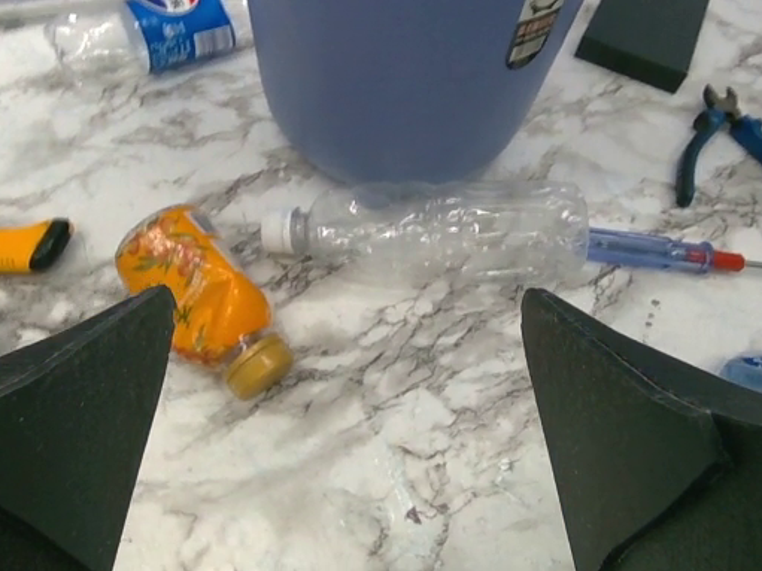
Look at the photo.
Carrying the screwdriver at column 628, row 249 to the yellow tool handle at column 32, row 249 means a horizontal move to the left in the frame.
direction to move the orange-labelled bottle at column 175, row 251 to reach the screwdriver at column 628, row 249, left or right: right
